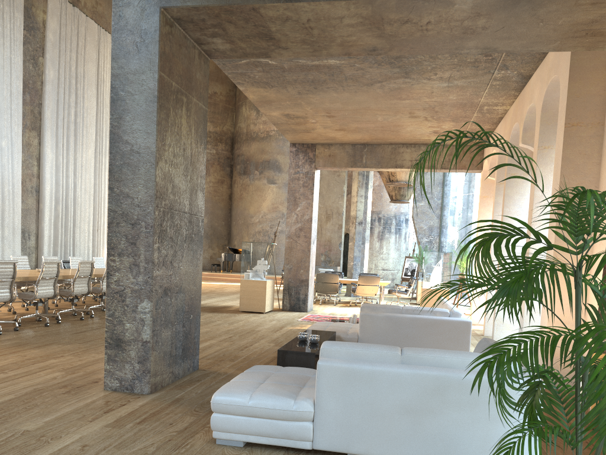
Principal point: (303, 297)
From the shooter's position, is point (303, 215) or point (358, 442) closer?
point (358, 442)

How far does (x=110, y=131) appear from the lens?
446 centimetres

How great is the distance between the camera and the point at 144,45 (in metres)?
4.35

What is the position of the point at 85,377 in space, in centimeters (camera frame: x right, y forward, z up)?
(-211, 505, -77)

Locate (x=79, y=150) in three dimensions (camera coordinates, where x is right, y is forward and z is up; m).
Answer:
(-7.25, 16.88, 4.79)

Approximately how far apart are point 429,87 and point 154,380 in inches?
230

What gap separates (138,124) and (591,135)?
4456 mm

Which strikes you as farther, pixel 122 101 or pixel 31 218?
pixel 31 218

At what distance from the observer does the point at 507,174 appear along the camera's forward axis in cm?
841

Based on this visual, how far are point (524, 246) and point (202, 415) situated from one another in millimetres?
2763

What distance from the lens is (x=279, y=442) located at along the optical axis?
3360 mm

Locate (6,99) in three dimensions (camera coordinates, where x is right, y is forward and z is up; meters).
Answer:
(-7.82, 13.71, 5.22)

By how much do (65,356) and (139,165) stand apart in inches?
106

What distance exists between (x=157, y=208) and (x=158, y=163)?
379mm

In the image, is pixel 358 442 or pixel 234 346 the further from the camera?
pixel 234 346

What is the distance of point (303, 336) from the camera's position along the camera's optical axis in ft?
18.2

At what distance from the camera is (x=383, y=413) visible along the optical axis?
3.21 metres

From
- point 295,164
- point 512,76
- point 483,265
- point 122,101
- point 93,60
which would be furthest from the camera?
point 93,60

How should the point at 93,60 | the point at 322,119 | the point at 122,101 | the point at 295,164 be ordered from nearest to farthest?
the point at 122,101 → the point at 322,119 → the point at 295,164 → the point at 93,60

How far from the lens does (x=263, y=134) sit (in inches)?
1010

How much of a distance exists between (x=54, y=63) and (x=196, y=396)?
14.9 m

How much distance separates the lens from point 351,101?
27.9ft

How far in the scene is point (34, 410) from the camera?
13.0 feet
